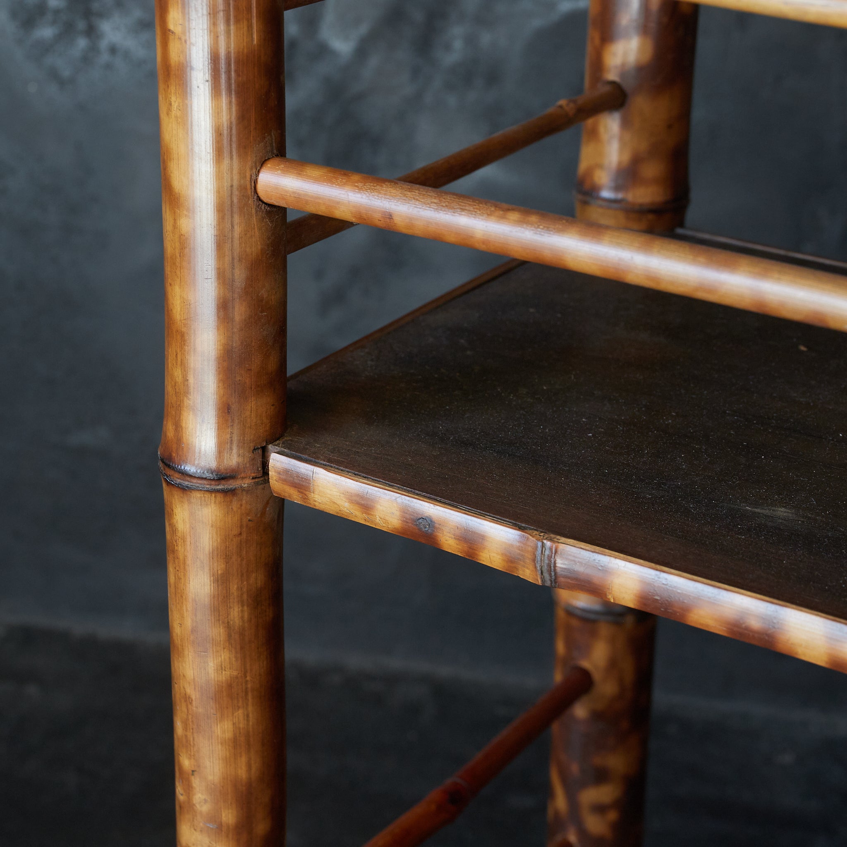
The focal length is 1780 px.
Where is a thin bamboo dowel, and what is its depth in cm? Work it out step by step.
Pixel: (473, 155)
Edge pixels: (285, 239), (623, 92)
Apparent size = √((623 − 285)² + (239 − 92)²) = 369 px
Physical size ≈ 13.0 cm
Depth = focal length × physical size / apparent size = 1780 × 13.0 / 369 = 62.7 cm
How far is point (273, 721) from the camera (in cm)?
58.3
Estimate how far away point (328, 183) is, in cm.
51.3
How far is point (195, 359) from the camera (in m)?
0.54
